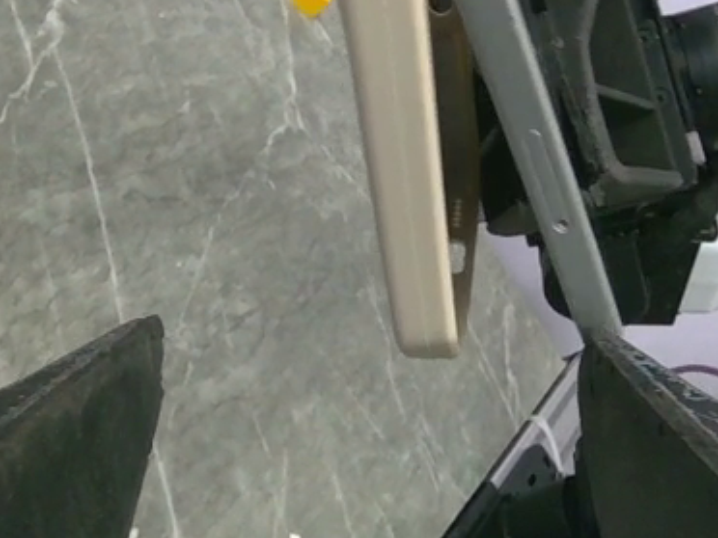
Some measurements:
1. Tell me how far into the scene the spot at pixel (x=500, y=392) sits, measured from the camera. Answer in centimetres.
72.7 cm
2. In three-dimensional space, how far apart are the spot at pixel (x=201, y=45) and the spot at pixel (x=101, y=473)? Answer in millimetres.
571 mm
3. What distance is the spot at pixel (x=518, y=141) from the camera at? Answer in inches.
4.9 in
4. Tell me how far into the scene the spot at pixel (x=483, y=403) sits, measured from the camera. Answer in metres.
0.701 m
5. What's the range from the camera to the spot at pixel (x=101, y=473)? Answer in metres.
0.123 m
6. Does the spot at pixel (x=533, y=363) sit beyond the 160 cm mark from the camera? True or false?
false
